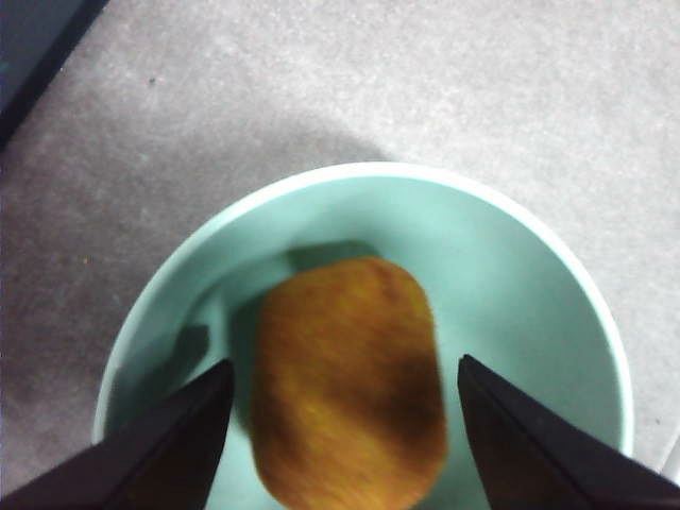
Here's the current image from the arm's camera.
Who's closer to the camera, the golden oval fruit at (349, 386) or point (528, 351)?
the golden oval fruit at (349, 386)
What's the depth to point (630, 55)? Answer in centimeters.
about 18 cm
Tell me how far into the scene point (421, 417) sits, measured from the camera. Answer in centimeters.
about 12 cm
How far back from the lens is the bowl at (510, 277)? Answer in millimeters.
about 132 mm
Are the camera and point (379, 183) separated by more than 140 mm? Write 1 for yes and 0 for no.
0
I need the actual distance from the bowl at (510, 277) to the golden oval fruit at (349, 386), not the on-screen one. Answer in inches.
about 2 in
